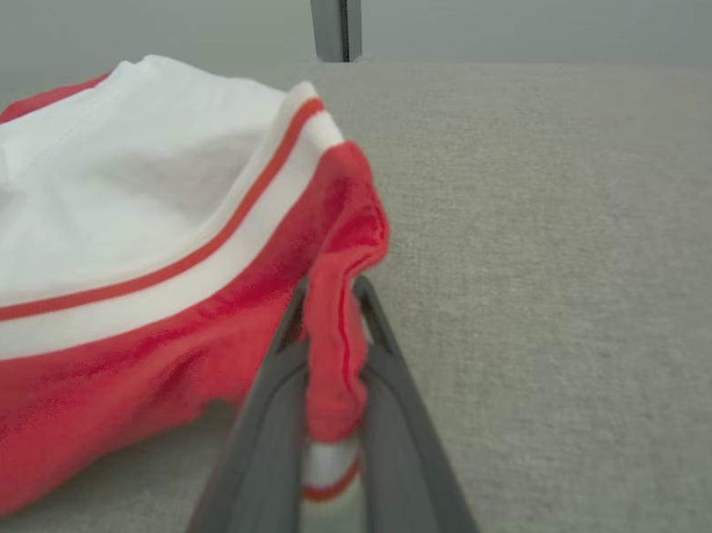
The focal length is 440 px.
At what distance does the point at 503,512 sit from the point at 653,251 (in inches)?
4.76

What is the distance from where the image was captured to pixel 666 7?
49.0cm

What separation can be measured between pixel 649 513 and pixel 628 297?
0.073m

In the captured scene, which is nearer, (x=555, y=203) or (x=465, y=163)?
(x=555, y=203)

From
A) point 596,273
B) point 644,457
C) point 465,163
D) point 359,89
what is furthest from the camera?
point 359,89

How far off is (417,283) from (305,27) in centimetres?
52.3

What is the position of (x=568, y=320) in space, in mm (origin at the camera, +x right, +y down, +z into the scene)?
(74, 19, 155)

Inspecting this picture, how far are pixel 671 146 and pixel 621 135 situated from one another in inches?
0.92

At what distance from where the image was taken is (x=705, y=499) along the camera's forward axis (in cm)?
11.8

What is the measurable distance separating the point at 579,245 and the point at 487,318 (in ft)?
0.182

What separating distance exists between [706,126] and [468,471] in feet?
0.775

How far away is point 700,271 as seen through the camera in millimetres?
168

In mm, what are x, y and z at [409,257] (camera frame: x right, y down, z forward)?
(21, -4, 176)

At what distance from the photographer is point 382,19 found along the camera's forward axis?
0.551 meters

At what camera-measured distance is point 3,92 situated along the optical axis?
12.33 inches

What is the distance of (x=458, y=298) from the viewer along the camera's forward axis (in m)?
0.162

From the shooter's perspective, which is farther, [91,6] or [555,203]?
[91,6]

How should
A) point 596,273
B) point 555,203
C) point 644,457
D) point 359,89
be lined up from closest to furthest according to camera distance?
point 644,457 < point 596,273 < point 555,203 < point 359,89

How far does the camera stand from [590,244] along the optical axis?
179mm

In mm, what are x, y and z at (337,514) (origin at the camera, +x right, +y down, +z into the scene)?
(-5, 67, 118)

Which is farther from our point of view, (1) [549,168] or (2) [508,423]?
(1) [549,168]

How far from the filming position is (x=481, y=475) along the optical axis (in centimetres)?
12.3

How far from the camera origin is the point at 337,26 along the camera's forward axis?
1.873ft
